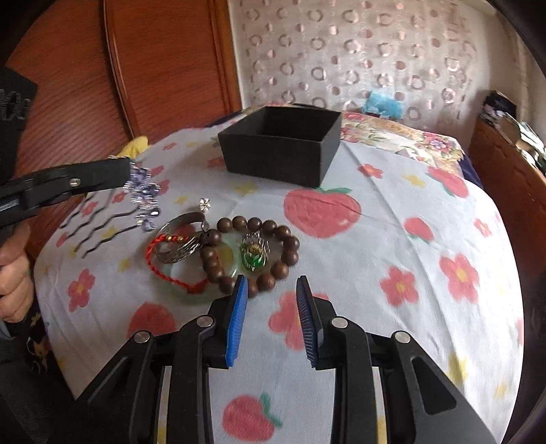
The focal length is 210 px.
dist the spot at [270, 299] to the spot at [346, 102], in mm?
Approx. 2094 millimeters
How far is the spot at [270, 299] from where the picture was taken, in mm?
Approx. 145 millimeters
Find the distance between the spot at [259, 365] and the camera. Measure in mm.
Approx. 113 millimeters
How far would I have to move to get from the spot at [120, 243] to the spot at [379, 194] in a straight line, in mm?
Approx. 302 millimeters
